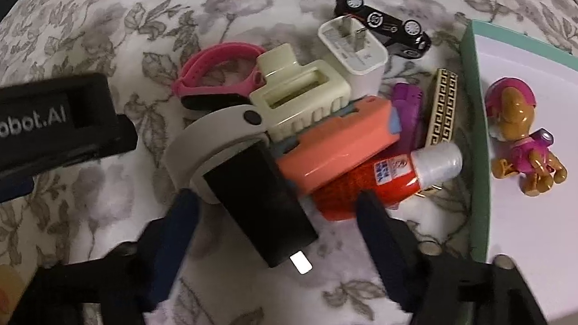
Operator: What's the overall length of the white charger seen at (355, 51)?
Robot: 0.049 m
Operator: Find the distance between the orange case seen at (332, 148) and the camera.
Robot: 0.131 m
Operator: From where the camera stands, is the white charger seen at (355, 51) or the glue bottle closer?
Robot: the glue bottle
